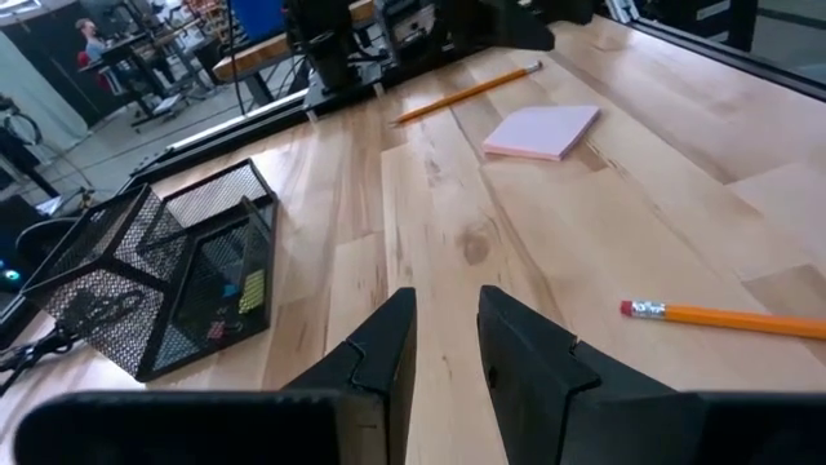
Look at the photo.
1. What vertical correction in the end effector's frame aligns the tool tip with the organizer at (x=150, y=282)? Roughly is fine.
The gripper should go 0.08 metres down.
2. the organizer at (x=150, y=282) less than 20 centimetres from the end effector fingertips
No.
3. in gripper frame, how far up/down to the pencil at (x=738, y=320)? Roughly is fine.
You'd move 0.05 metres down.
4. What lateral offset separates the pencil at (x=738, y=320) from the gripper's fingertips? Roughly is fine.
Approximately 0.14 metres to the right.
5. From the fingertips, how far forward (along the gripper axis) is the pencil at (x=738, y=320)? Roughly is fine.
Roughly 0.07 metres ahead of the tips.
